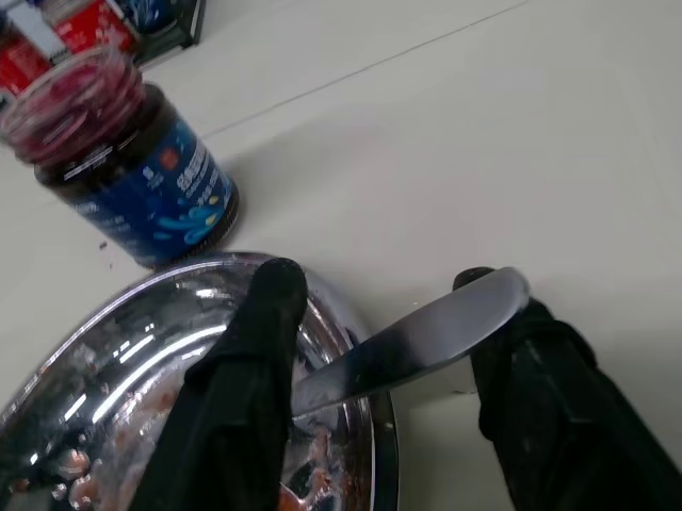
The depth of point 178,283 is 16 centimetres.
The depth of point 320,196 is 19 centimetres.
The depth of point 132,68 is 16 centimetres.
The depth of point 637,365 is 10 centimetres.
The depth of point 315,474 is 12 centimetres.
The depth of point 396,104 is 21 centimetres.
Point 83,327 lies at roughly 17 centimetres from the camera.
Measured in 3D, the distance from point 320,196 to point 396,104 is 6 centimetres.
